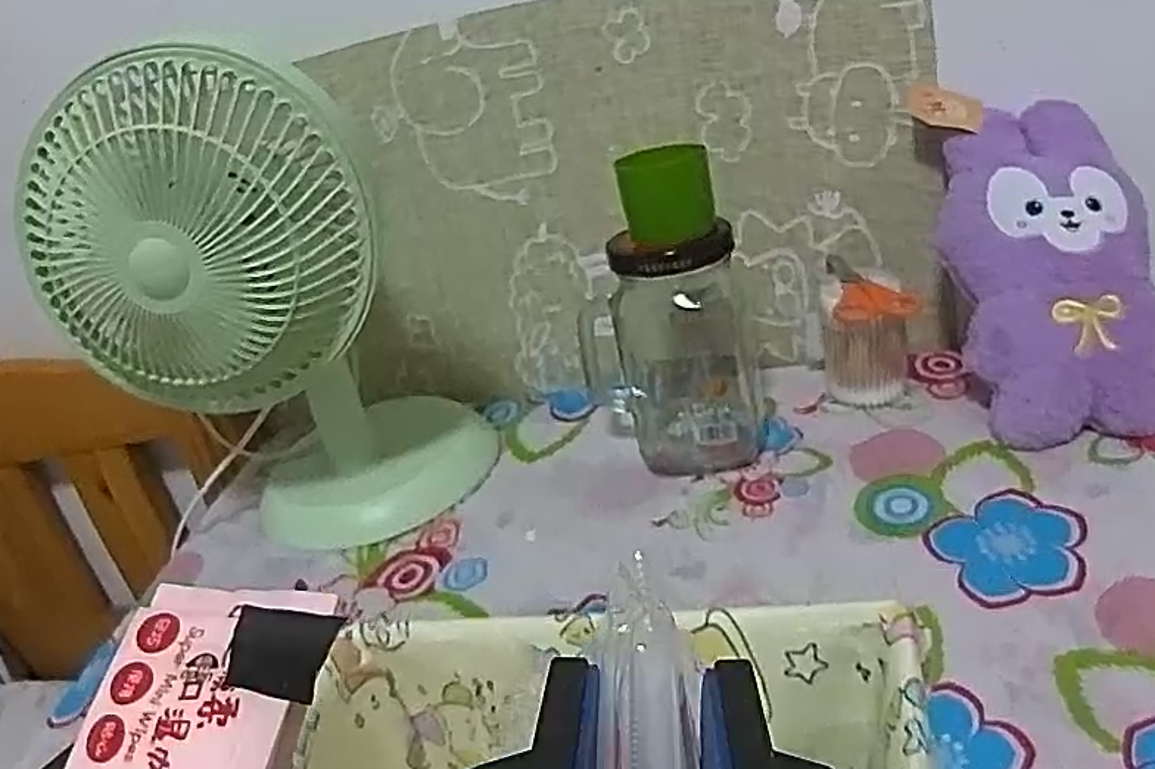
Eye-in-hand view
Suppose the green cap at pixel column 665, row 184 stays put and the purple plush gets nudged away from it. Seen from the camera, does the purple plush slide right or left?
right
If you rotated this photo by 180 degrees, would the purple plush be the lower of the two, compared with the pink packet at pixel column 174, row 756?
yes
If the pink packet at pixel column 174, row 756 were put where the purple plush is and the purple plush where the pink packet at pixel column 174, row 756 is, would the purple plush be moving toward the camera?
yes
Would the pink packet at pixel column 174, row 756 need a longer hook than the purple plush to pull it in to the camera?
no
Which would use up less space in a suitcase: the purple plush or the green cap at pixel column 665, row 184?
the green cap
If you listed the objects in the order a Hebrew reader scans a line, which comes first, the purple plush or the pink packet at pixel column 174, row 756?
the purple plush
